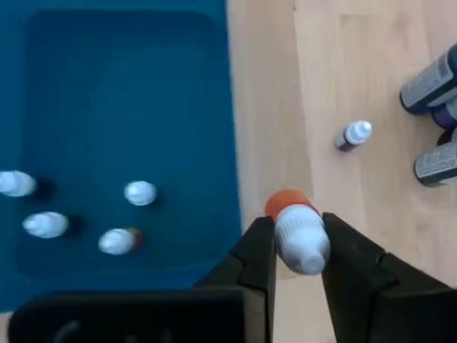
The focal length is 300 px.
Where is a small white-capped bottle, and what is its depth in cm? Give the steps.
Location: (14, 184)
Endpoints: (10, 171), (10, 196)
Span in pixels = 196 - 171 = 25 px
Real span ≈ 1.8 cm
Depth = focal length * real span / span in pixels = 300 * 1.8 / 25 = 21.6 cm
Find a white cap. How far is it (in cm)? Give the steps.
Location: (47, 224)
Endpoints: (45, 212), (45, 237)
Span in pixels = 237 - 212 = 25 px
Real span ≈ 1.8 cm
Depth = focal length * real span / span in pixels = 300 * 1.8 / 25 = 21.6 cm
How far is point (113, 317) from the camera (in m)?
0.03
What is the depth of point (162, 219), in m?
0.26
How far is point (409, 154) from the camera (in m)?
0.30
